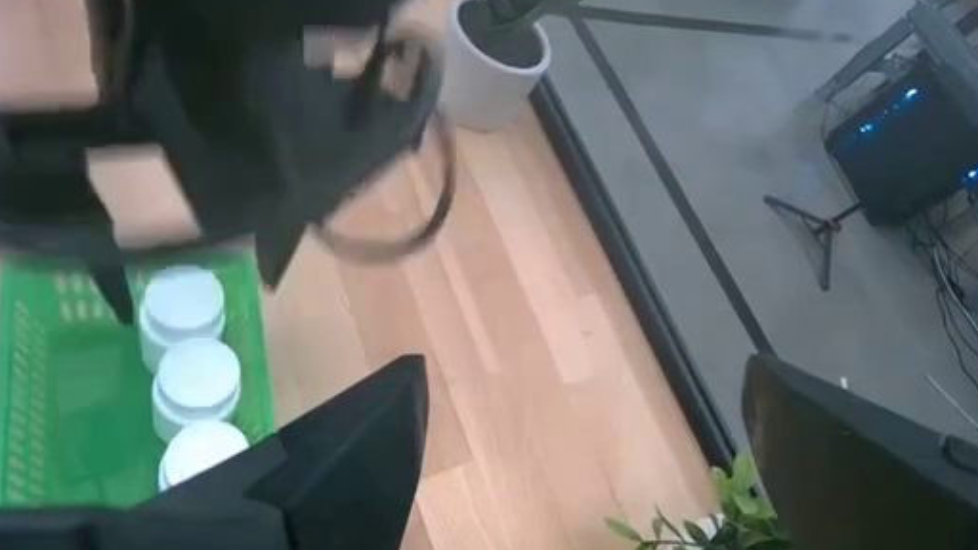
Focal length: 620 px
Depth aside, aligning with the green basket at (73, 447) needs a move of 24.3cm left and 13.3cm down.
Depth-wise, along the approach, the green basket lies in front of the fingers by 17.4cm.
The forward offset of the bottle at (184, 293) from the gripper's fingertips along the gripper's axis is 19.5cm.
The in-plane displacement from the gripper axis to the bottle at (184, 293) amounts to 18.0cm left and 5.5cm down.
